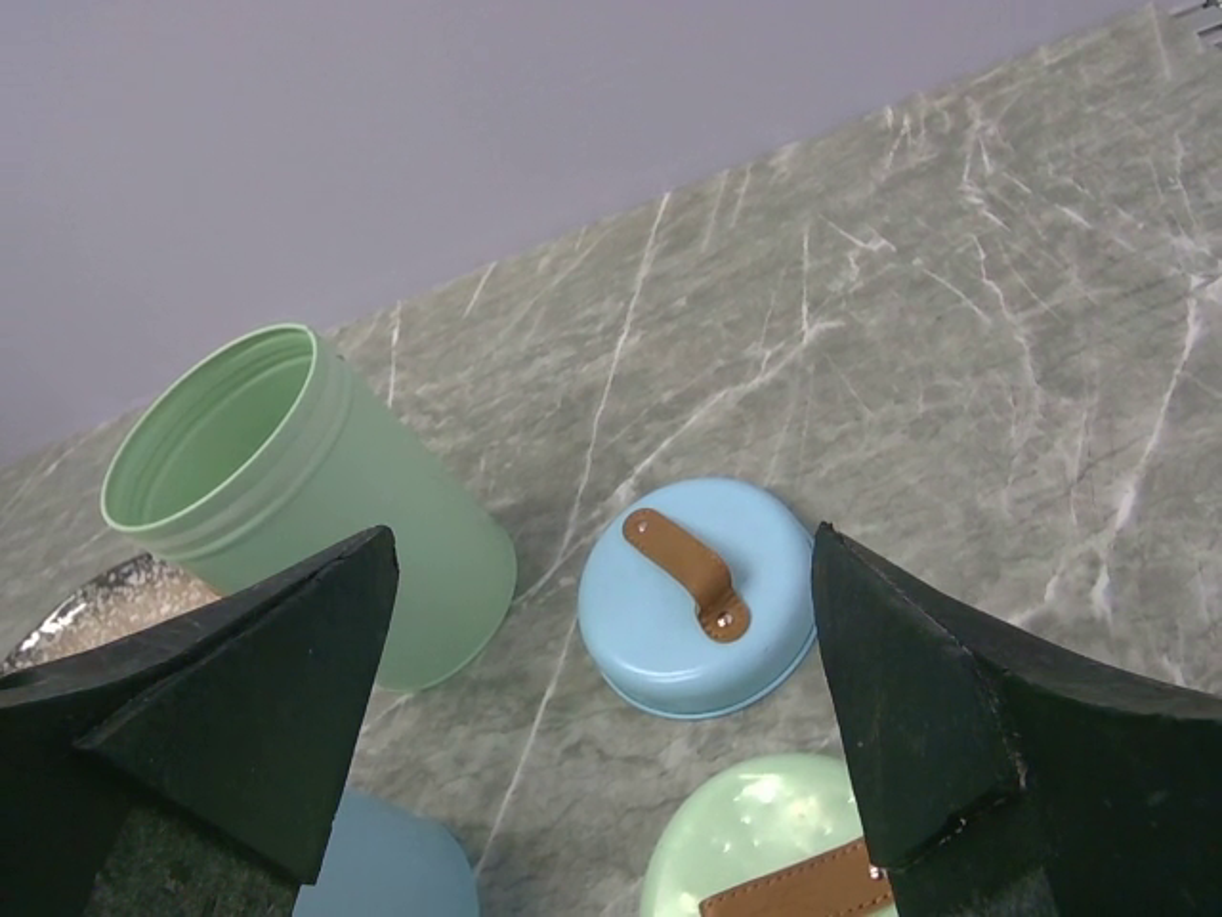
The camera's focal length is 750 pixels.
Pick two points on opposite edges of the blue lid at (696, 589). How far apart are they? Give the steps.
True size ≈ 10.4 cm
Edge pixels: (696, 480), (696, 717)
Size in the image = 717 − 480 = 237 px
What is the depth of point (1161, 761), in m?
0.05
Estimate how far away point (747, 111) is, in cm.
52.1
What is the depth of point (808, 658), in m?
0.30
